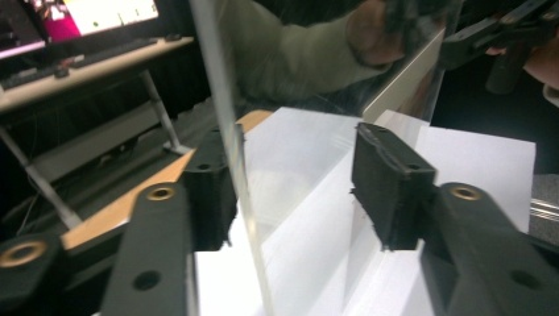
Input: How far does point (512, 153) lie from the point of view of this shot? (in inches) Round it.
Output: Maybe 17 in.
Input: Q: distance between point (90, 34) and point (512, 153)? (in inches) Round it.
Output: ~73 in
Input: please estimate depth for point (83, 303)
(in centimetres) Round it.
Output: Depth: 7 cm.
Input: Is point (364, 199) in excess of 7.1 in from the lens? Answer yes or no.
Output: No.
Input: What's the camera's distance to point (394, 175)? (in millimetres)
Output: 81 mm from the camera.
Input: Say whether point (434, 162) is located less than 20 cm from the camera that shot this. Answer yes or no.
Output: No.
